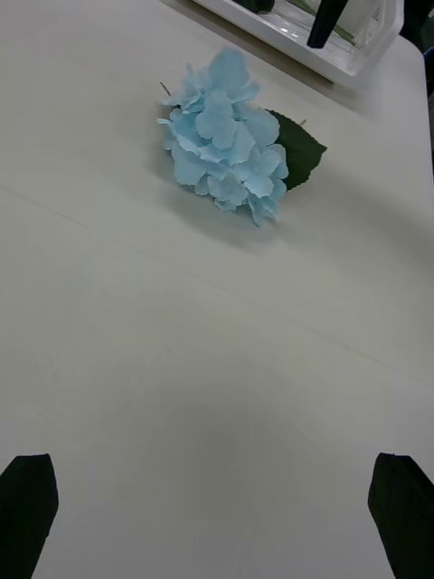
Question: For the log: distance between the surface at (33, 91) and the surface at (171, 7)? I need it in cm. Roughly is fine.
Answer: Around 31 cm, point to point.

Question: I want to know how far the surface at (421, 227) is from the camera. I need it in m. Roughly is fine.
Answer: Roughly 0.51 m.

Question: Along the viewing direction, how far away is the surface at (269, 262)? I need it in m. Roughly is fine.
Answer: About 0.39 m from the camera.

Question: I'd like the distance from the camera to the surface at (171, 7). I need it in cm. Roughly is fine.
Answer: The surface at (171, 7) sits about 55 cm away.

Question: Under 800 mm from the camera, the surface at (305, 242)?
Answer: yes

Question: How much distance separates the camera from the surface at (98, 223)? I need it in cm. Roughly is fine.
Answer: Somewhere near 34 cm.

